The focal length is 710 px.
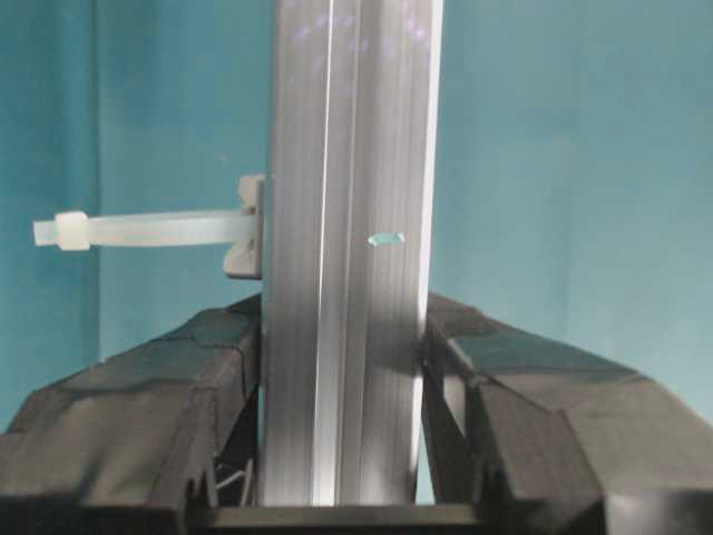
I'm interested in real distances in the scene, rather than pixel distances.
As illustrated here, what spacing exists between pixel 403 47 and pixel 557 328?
0.412 m

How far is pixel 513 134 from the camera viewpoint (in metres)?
0.481

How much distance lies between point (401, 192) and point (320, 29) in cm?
2.9

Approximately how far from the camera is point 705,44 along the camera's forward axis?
47.6 centimetres

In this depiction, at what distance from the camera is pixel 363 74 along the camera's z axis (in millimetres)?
115

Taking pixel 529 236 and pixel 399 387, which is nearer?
pixel 399 387

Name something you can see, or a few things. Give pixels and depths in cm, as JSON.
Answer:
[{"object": "rail", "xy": [347, 223], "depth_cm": 11.8}]

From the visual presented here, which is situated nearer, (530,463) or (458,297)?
(530,463)

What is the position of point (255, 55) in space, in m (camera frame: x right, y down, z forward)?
(-0.060, -0.143, 0.486)

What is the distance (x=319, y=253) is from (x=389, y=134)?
0.075 feet

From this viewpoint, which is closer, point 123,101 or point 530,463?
point 530,463

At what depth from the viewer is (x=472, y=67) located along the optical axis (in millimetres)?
476

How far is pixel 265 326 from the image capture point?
119 millimetres

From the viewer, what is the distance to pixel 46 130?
0.466 meters

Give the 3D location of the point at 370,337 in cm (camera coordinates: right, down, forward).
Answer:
(0.5, 1.3, 12.0)

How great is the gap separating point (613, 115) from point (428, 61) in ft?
1.332

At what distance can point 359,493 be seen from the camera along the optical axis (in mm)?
124

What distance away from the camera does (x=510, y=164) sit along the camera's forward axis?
48.3 cm
